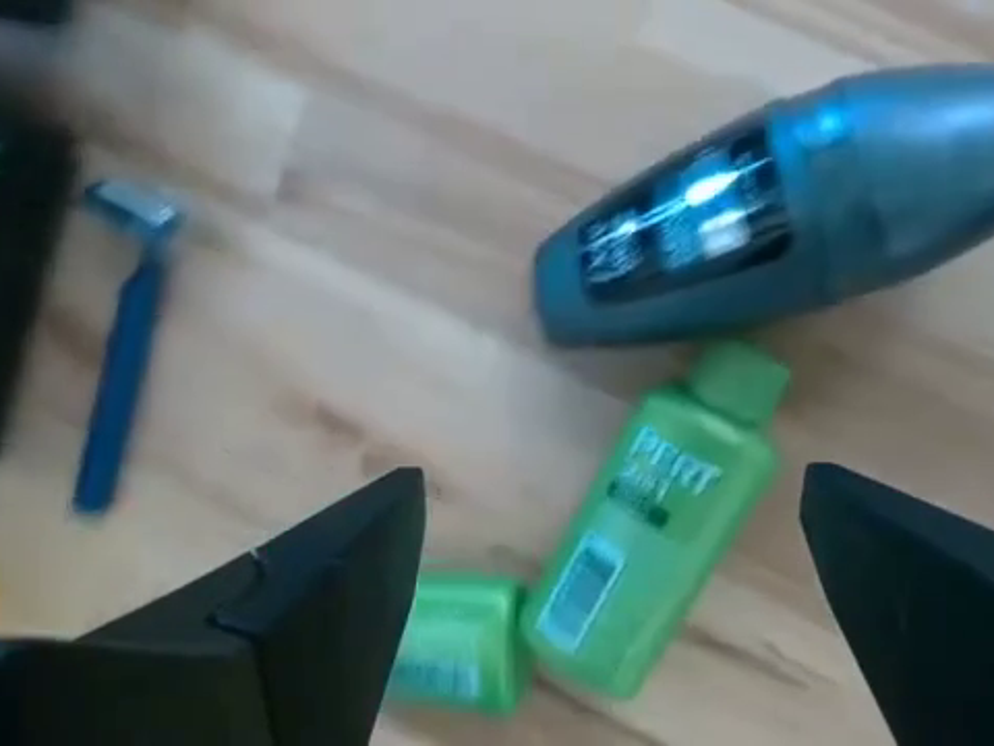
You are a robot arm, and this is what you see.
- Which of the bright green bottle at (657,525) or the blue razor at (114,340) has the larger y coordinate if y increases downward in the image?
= the bright green bottle
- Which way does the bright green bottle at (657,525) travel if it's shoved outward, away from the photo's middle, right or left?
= right
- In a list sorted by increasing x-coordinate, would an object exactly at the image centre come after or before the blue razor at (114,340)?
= after
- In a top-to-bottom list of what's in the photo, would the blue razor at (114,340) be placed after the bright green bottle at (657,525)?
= no
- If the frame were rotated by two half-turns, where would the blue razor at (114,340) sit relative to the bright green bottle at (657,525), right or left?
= left
